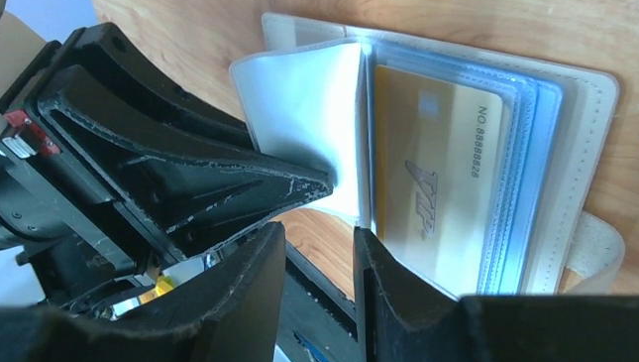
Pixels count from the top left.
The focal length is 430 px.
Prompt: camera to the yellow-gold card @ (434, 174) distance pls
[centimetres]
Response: Looks like 16.9 cm.

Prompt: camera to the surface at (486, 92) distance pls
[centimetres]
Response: Looks like 13.6 cm.

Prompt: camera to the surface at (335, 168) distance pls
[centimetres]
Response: Looks like 18.0 cm.

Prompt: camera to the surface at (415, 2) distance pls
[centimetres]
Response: Looks like 14.6 cm.

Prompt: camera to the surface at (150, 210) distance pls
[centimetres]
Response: Looks like 18.7 cm.

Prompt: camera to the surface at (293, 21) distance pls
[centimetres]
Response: Looks like 20.6 cm.

